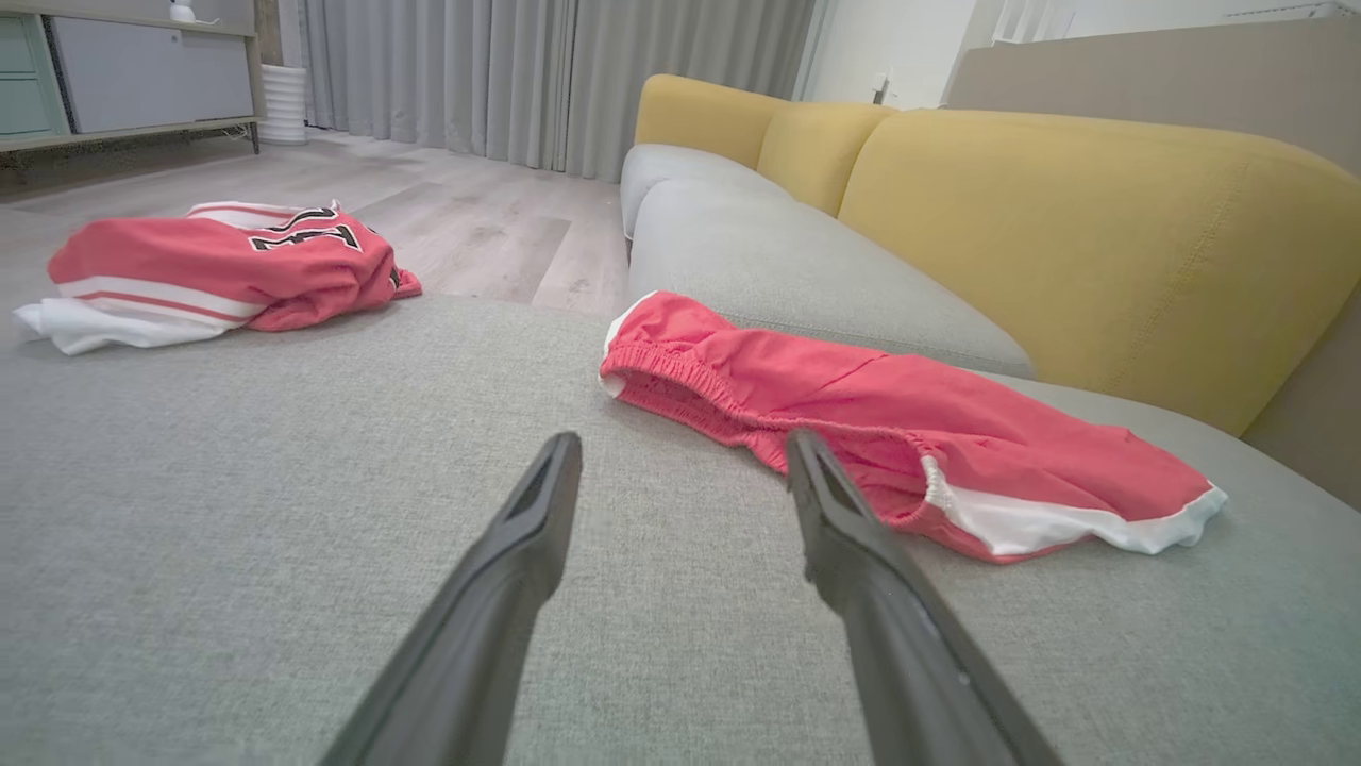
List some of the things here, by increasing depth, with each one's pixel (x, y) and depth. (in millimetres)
1. yellow gray sofa: [214, 551], 180 mm
2. red jersey: [212, 270], 289 mm
3. yellow gray sofa: [1191, 271], 623 mm
4. gray cabinet: [117, 76], 1550 mm
5. white ribbed pot: [284, 86], 2472 mm
6. gray curtain: [486, 78], 3209 mm
7. gray curtain: [756, 46], 3249 mm

